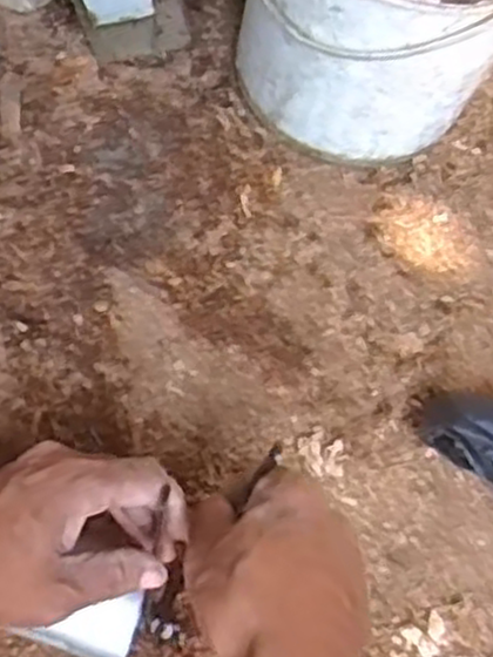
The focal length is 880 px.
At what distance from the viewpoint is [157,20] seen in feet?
2.063

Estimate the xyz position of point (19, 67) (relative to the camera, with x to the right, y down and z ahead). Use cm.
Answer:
(-17.5, -20.1, 64.8)

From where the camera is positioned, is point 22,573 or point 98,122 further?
point 98,122

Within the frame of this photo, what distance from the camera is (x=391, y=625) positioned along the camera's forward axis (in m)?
0.547

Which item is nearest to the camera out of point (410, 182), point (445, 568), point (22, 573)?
point (22, 573)

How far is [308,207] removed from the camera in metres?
0.620

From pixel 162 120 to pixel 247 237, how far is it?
117 millimetres

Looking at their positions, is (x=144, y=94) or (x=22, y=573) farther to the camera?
(x=144, y=94)

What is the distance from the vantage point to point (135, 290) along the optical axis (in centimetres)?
60.1

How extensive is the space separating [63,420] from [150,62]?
0.282 meters

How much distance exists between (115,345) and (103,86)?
8.26 inches

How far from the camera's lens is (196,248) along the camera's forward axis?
1.998 ft

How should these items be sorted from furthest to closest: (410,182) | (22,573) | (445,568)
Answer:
(410,182), (445,568), (22,573)

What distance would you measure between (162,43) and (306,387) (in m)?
0.280

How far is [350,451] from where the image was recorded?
57.4 cm

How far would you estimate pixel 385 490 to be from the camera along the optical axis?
22.47 inches

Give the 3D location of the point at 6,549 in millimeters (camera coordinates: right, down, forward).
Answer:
(-115, 105, 425)

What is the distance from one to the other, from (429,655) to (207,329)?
0.233 meters

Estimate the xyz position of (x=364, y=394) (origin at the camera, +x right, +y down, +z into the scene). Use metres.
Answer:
(0.075, 0.041, 0.588)

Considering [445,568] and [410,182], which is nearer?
[445,568]

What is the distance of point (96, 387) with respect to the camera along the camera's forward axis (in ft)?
1.903

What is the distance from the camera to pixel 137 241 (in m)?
0.608

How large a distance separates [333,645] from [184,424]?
8.30 inches
